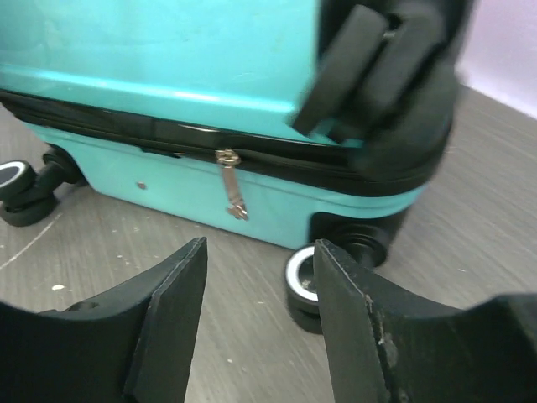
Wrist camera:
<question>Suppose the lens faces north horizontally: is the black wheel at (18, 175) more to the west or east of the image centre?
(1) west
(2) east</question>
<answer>1</answer>
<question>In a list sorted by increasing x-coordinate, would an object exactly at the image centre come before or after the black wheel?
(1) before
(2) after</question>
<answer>2</answer>
